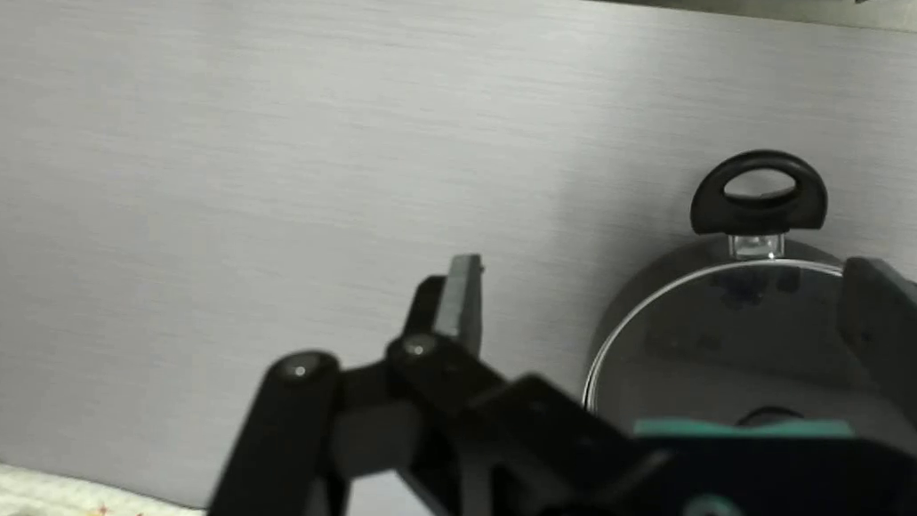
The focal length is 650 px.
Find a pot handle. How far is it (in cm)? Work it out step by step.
Pixel: (768, 214)
Endpoints: (695, 192), (826, 192)
Size in pixels = 826 - 695 = 131 px
True size ≈ 8.2 cm
Distance = focal length * true size / size in pixels = 650 * 8.2 / 131 = 40.7 cm
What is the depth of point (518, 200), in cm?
54.7
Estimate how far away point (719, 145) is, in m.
0.512
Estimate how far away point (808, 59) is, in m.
0.488
